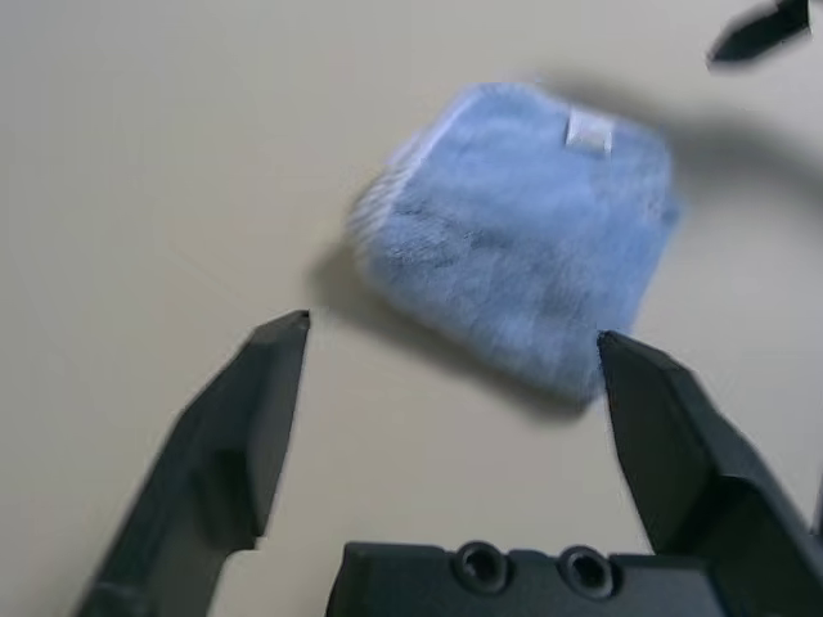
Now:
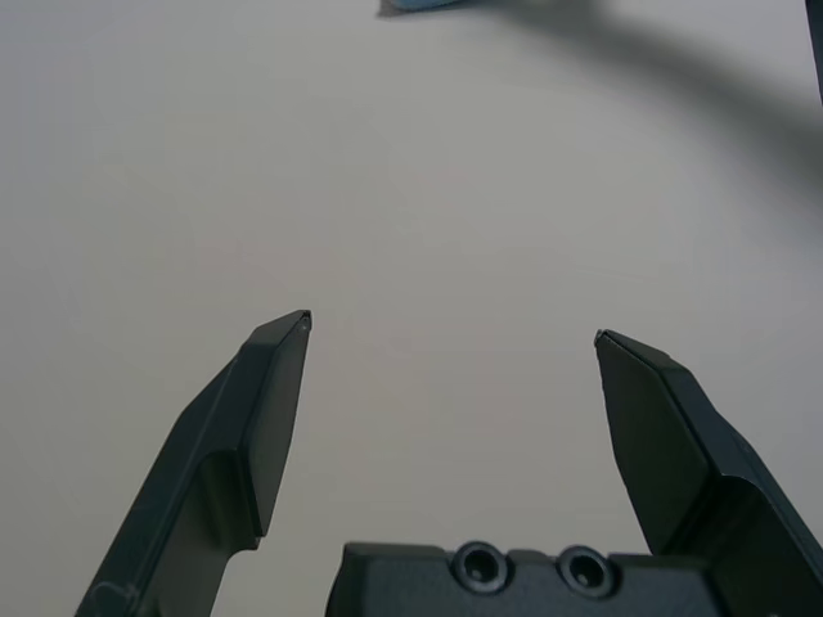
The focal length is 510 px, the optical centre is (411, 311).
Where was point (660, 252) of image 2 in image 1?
[680, 292]
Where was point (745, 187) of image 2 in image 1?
[788, 261]
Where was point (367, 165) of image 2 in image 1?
[423, 106]
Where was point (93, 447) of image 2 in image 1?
[49, 274]
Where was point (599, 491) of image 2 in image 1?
[534, 495]
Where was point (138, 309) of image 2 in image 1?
[145, 159]
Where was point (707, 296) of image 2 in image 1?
[711, 350]
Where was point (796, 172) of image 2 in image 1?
out of view
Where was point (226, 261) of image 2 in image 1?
[250, 146]
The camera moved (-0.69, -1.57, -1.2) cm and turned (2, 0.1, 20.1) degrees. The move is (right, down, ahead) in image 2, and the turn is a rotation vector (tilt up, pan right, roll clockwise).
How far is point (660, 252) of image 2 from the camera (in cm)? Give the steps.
Same point in image 1: (680, 292)
Lens distortion: small
Corrected for the turn = (680, 292) rotated by (-2, -0.1, -20.1) degrees = (658, 219)
Disparity in y = 219 - 252 = -33 px
Pixels from centre = 219 - 311 = -92 px
Depth = (focal length * move down - pixels from centre * move ahead) / disparity = (510 * (-1.57) - (-92) * (-1.2)) / (-33) = (-800.7 - 110.4) / (-33) = -911.1 / (-33) = 27.6 cm
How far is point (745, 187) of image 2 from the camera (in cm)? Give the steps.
Same point in image 1: (788, 261)
Lens distortion: small
Corrected for the turn = (788, 261) rotated by (-2, -0.1, -20.1) degrees = (747, 153)
Disparity in y = 153 - 187 = -34 px
Pixels from centre = 153 - 311 = -158 px
Depth = (focal length * move down - pixels from centre * move ahead) / disparity = (510 * (-1.57) - (-158) * (-1.2)) / (-34) = (-800.7 - 189.6) / (-34) = -990.3 / (-34) = 29.1 cm
